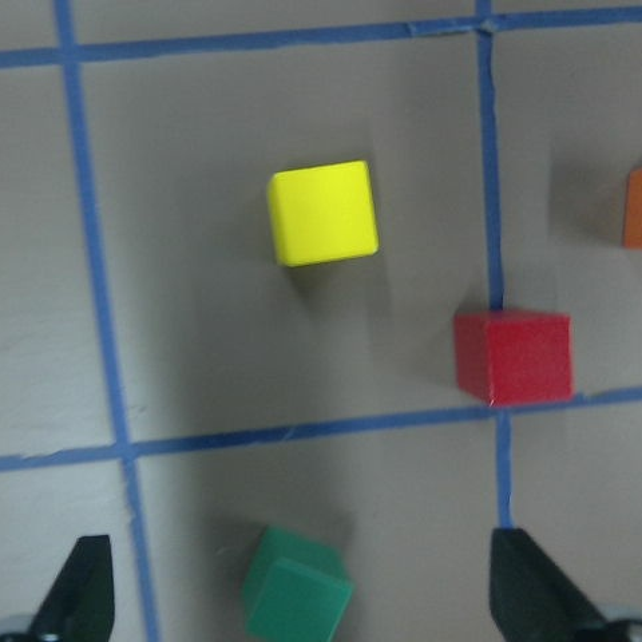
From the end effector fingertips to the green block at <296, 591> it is 22 centimeters.
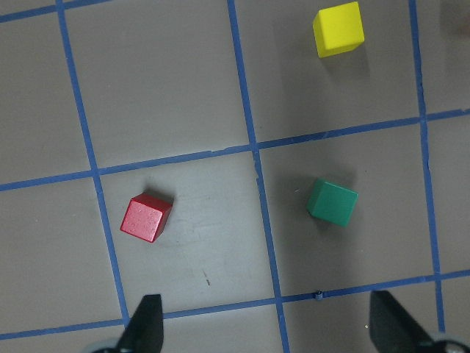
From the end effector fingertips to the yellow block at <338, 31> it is 38 centimeters.
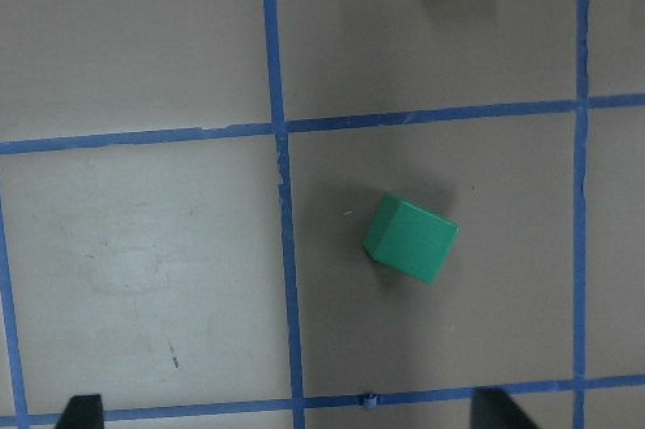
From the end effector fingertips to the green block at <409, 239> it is 31 centimeters.
